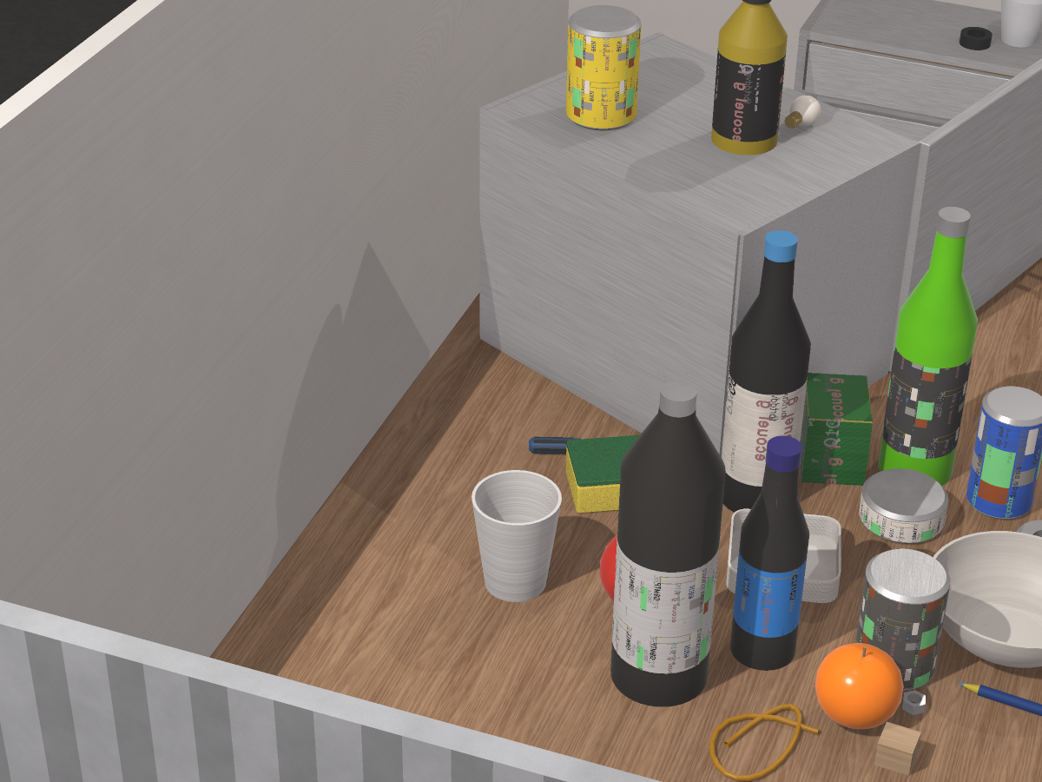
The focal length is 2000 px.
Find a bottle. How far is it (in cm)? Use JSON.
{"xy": [932, 361], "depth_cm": 195.7}
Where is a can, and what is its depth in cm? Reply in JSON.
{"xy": [1006, 453], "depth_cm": 195.9}
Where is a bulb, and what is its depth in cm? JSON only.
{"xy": [803, 112], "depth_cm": 206.1}
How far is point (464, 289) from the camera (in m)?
2.467
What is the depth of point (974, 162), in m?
2.159
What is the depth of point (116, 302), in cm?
163.4
